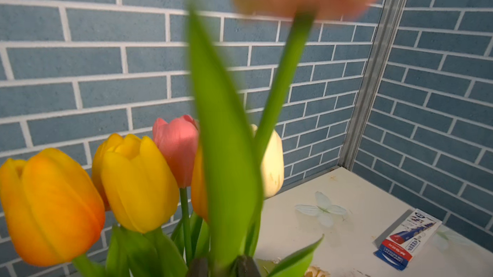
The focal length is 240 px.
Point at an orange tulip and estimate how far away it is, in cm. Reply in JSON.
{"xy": [53, 205], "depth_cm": 9.3}
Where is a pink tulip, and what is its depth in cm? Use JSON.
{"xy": [175, 136], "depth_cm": 13.8}
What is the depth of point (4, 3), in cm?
24.5
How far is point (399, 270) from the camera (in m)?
0.426
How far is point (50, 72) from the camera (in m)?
0.286
